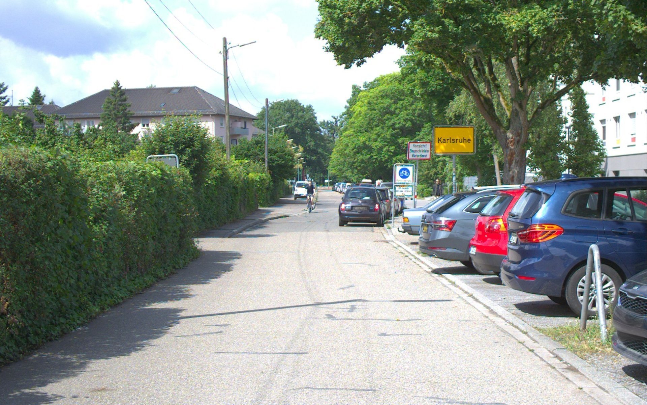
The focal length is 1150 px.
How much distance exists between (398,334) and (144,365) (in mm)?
3177

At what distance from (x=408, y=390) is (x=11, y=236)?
11.4 feet

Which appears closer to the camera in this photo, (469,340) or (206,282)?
(469,340)

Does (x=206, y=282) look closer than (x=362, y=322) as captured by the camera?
No

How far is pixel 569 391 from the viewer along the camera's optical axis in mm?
8799

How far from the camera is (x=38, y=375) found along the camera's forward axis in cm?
927

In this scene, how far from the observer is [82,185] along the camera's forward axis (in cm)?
1269

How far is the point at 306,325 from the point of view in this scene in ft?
42.2

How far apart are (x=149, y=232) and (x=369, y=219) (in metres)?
26.9

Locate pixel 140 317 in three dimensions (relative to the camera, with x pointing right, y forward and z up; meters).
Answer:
(-2.11, 13.43, -1.38)

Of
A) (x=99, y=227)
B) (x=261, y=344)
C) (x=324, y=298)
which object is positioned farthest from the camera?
(x=324, y=298)

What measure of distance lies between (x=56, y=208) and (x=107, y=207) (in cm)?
346

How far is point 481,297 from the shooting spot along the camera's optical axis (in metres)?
16.1

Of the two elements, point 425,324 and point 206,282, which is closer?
point 425,324

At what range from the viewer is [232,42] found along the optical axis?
1858 inches

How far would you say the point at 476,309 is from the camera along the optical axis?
14.7m

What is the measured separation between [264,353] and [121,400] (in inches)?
98.7

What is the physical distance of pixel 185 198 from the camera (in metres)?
21.2

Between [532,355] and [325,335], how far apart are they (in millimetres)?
2328

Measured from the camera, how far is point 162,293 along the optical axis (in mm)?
16418

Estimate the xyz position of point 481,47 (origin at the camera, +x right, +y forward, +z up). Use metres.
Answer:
(3.21, 23.20, 3.01)

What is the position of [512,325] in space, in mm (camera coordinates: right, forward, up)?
(2153, 12985, -1414)

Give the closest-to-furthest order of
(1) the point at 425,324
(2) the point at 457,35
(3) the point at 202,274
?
(1) the point at 425,324 < (3) the point at 202,274 < (2) the point at 457,35
